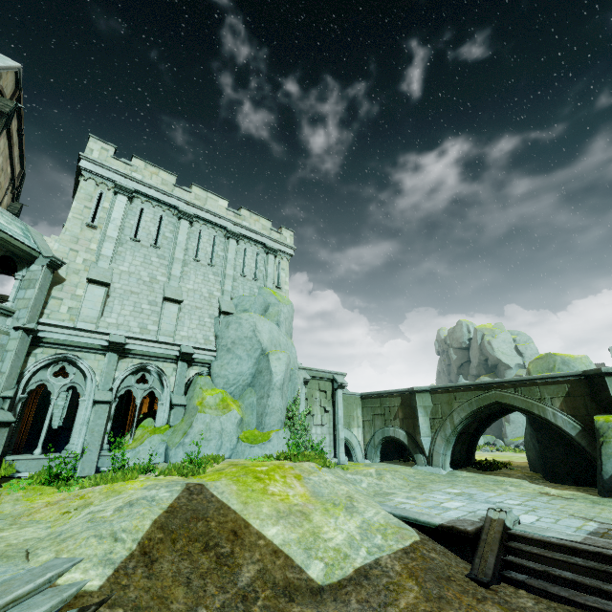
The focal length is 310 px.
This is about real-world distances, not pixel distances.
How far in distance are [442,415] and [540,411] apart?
5178 millimetres

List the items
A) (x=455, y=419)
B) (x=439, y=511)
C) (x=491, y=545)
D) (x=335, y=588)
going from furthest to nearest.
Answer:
1. (x=455, y=419)
2. (x=439, y=511)
3. (x=491, y=545)
4. (x=335, y=588)

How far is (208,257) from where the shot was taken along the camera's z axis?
63.4 ft

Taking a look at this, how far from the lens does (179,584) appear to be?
5.99 meters

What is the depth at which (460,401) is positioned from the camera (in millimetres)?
18266

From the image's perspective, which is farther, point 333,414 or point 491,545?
point 333,414

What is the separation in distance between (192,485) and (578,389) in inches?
670

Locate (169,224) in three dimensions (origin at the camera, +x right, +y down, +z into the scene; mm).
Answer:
(-8141, -4885, 18281)

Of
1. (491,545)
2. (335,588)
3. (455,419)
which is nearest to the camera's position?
(335,588)

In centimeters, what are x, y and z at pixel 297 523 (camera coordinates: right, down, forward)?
(-23, 604, 849)

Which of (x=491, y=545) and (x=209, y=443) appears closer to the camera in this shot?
(x=491, y=545)

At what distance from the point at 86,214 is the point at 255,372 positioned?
1190 centimetres

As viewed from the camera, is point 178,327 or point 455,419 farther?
point 455,419

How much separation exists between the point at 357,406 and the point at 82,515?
18397mm

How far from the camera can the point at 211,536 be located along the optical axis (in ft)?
24.5

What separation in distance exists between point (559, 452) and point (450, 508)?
29.1 feet

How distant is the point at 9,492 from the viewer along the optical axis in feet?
32.9

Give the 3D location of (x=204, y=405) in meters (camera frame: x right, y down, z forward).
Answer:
(-4.89, 4.80, 14.69)

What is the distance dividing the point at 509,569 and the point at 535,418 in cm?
1043

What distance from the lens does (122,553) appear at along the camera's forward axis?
20.9 feet

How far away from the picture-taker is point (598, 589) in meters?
6.18

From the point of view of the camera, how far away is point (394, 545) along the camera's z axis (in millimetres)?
8109

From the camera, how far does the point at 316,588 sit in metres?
6.72
